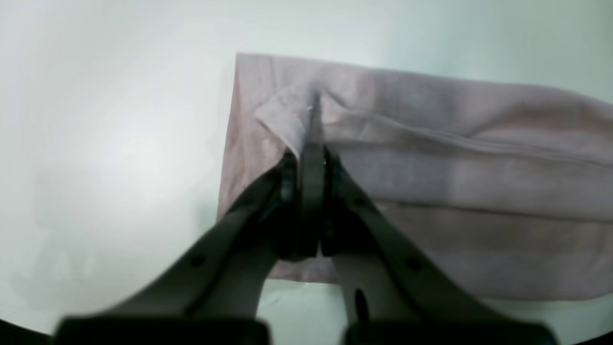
the spot at pixel (311, 212) farther than the spot at pixel (236, 233) by: 2.1 cm
Euclidean distance the spot at pixel (138, 55) to the spot at pixel (236, 233): 11.1 cm
camera-to-spot at pixel (96, 194) distance: 13.4 cm
viewer distance to the spot at pixel (138, 55): 12.6 cm
distance camera to the spot at pixel (45, 235): 13.3 cm
the spot at pixel (311, 212) to the spot at pixel (45, 235) straight line: 14.6 cm
estimated depth of the spot at pixel (140, 115): 13.1 cm
